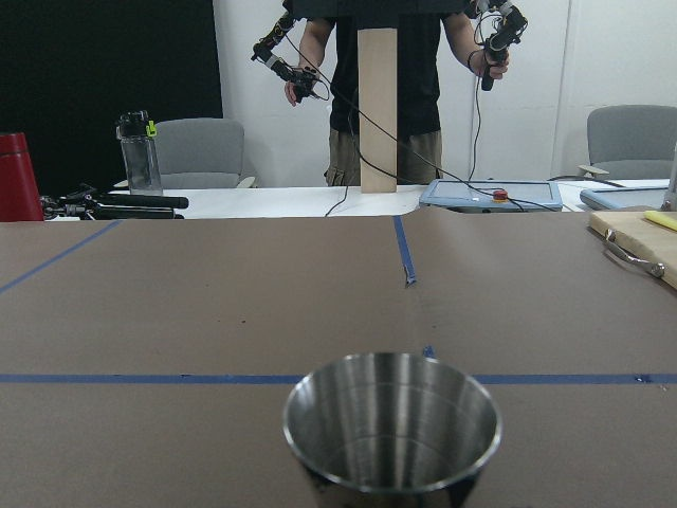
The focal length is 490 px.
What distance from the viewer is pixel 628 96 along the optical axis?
2.44m

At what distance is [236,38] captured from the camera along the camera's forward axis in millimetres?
2384

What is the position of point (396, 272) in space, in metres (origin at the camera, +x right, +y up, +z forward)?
(0.058, -0.016, 0.498)

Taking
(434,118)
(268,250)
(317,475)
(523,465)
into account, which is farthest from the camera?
(434,118)

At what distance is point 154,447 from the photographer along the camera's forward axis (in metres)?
0.27

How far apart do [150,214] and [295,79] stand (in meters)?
0.68

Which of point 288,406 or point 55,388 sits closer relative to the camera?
point 288,406

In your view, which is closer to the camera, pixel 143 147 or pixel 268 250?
pixel 268 250

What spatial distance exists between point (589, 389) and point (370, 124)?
3.386 ft

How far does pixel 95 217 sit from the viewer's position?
898mm

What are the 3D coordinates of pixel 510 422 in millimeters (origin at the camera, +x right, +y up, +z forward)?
(98, -95, 281)

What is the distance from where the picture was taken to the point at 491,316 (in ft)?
1.32

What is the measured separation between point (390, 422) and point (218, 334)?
0.28m

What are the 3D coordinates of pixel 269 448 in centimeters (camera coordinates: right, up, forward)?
(-3.8, -10.4, 26.8)

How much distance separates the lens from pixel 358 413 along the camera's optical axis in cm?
13.6

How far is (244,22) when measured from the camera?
2.36 m

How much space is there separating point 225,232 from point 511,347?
1.368ft

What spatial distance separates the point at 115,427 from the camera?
289 mm

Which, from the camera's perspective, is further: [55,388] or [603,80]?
[603,80]

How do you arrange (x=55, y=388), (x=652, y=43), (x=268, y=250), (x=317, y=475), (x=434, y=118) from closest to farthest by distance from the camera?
(x=317, y=475) → (x=55, y=388) → (x=268, y=250) → (x=434, y=118) → (x=652, y=43)

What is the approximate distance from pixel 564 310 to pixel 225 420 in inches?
11.19

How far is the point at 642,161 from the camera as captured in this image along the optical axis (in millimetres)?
2250

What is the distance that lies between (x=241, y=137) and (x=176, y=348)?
203.0 centimetres
